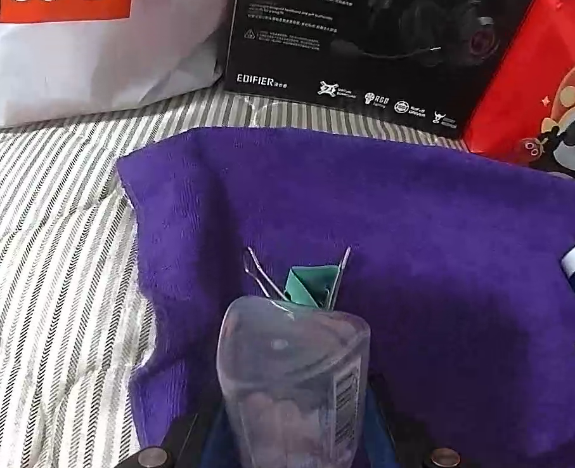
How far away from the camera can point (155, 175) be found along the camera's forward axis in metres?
0.183

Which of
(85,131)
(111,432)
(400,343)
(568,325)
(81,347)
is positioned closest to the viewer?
(111,432)

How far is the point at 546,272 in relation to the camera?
0.235 meters

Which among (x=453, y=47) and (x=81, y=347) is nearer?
(x=81, y=347)

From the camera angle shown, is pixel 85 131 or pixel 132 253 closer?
pixel 132 253

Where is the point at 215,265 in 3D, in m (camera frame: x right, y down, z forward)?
(-0.031, 0.013, 0.167)

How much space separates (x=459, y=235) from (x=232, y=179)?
147 mm

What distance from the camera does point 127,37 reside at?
202mm

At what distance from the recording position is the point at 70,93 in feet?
0.721

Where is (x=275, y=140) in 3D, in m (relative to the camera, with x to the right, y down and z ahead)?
(-0.007, -0.052, 0.213)

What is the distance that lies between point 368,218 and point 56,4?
0.740 feet

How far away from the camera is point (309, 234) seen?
211 mm

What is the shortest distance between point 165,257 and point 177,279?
0.044ft

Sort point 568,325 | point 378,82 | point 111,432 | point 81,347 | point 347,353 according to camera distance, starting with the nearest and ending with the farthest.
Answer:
point 347,353 < point 111,432 < point 81,347 < point 568,325 < point 378,82

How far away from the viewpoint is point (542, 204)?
26.4cm

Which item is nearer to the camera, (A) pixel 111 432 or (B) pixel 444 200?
(A) pixel 111 432

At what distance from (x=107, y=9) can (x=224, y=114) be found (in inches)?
4.91

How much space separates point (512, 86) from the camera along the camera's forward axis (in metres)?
0.267

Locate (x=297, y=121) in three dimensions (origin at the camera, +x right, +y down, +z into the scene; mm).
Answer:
(7, -87, 292)

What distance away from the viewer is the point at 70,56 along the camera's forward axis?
0.641 feet

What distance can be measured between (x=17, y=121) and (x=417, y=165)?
282mm

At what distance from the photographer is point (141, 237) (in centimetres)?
16.7

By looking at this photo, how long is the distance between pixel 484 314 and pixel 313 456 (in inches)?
6.16
